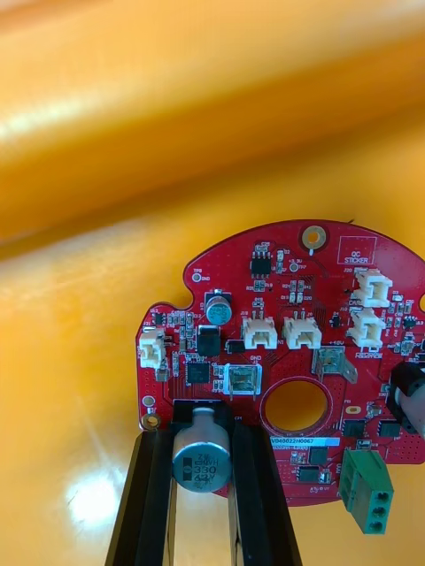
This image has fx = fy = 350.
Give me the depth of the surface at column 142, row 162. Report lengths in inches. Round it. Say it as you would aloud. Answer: Four inches.
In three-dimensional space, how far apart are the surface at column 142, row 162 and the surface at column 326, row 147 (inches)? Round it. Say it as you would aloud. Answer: Two inches.
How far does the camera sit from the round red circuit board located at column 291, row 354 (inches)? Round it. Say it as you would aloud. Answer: Four inches.
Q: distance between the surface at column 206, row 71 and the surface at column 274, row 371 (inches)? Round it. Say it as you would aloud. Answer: Four inches.
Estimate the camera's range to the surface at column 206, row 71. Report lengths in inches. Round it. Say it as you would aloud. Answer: Four inches.
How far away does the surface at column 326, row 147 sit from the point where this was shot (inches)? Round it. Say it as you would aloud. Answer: Four inches.
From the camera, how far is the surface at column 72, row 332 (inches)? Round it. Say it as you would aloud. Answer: Four inches.
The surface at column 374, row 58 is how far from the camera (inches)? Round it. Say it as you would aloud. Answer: Four inches.
